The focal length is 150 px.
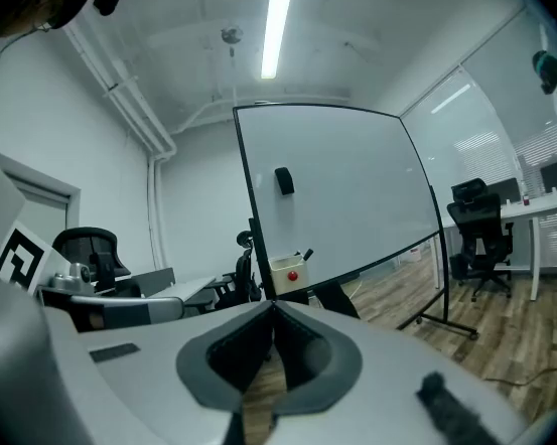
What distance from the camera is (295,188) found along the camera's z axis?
622 mm

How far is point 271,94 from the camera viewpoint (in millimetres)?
2364

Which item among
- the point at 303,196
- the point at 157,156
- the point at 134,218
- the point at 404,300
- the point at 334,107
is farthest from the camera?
the point at 157,156

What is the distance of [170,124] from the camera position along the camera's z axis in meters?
2.111

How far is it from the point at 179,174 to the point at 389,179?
286.3cm

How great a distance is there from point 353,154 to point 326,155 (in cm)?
15.7

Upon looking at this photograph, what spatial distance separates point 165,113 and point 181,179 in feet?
4.337

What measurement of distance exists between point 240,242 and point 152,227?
1583mm

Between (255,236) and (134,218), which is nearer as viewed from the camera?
(255,236)

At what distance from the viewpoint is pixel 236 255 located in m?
2.259

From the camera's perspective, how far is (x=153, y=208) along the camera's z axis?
1937 millimetres

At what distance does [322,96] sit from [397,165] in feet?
9.191

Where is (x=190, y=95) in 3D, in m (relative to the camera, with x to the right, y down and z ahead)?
(-1.458, -2.174, 1.915)

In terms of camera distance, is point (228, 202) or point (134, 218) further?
point (228, 202)

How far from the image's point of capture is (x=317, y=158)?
662 mm

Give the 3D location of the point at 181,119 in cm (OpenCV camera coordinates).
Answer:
(-172.6, -188.4, 216.2)

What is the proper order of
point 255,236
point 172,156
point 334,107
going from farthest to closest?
point 172,156, point 334,107, point 255,236

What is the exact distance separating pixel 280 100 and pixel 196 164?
6.435 ft

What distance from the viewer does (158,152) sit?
2.014 m

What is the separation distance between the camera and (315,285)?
0.572 metres

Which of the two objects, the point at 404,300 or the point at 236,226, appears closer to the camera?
the point at 404,300

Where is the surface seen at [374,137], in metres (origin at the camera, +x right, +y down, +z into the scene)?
(0.566, -0.504, 0.754)

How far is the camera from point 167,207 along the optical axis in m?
2.181
